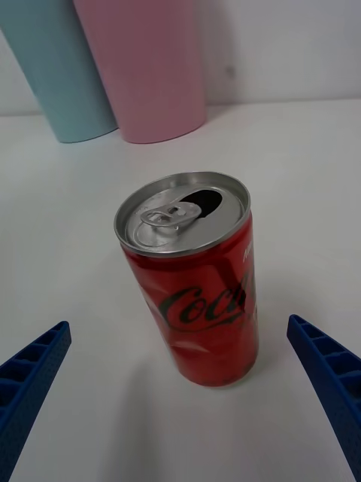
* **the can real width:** 2 in
